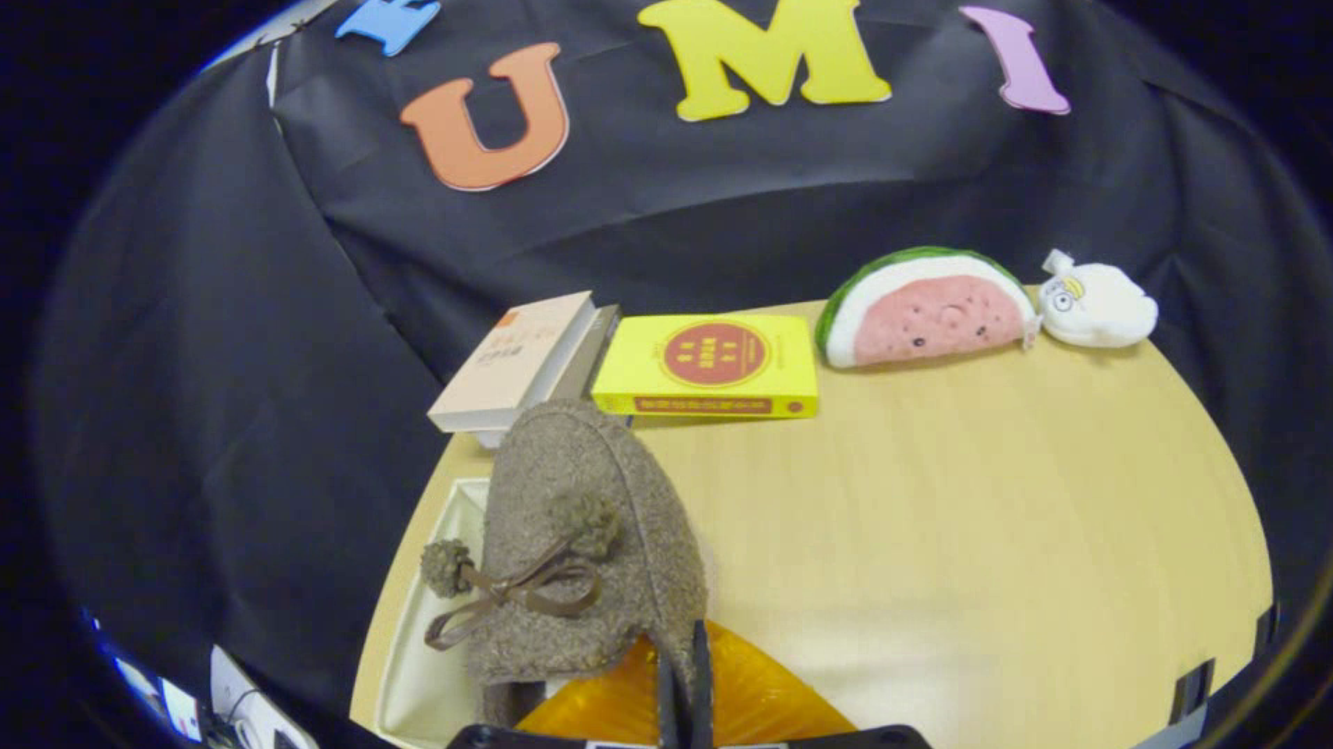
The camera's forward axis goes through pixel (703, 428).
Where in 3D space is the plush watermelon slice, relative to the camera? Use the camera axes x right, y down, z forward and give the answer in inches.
(10.7, -6.6, 19.1)
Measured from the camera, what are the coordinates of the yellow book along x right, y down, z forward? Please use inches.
(0.4, -3.5, 21.5)
